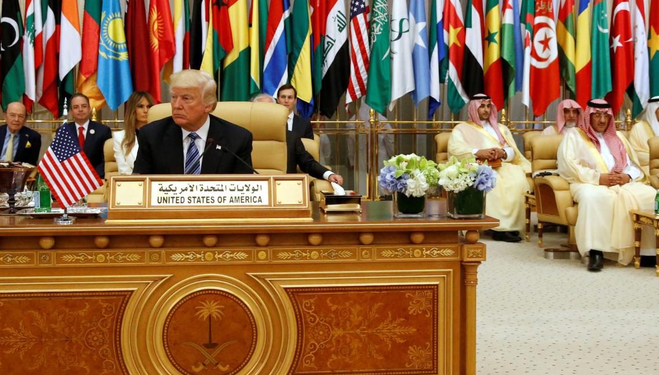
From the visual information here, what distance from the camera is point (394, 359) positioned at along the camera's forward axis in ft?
8.45

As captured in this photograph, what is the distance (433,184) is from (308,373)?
79cm

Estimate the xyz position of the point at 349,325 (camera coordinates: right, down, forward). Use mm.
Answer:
(66, 470, 2540)

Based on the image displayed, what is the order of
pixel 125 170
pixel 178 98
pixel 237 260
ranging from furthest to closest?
pixel 125 170 > pixel 178 98 > pixel 237 260

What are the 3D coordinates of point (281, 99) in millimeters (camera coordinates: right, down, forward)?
(-433, -793, 6733)

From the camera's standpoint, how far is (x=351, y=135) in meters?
9.06

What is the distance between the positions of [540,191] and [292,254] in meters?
4.52

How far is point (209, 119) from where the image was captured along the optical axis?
3.34m

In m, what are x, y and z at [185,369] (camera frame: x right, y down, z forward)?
(-0.48, 0.61, 2.49)

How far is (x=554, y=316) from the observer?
4300 mm

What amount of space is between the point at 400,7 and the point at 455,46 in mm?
742

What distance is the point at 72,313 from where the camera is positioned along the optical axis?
2433 millimetres

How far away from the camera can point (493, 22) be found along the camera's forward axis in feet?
26.8

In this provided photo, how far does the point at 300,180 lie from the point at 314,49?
5.67 metres

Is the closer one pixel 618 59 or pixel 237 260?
pixel 237 260

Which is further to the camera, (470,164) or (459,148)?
(459,148)

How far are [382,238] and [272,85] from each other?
5441mm

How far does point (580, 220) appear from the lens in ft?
19.3

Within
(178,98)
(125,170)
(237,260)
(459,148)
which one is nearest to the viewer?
(237,260)

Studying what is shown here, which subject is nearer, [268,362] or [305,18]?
[268,362]

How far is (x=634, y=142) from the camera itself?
321 inches

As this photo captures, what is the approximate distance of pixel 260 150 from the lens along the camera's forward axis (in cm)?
413

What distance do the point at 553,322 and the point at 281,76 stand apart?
14.6ft
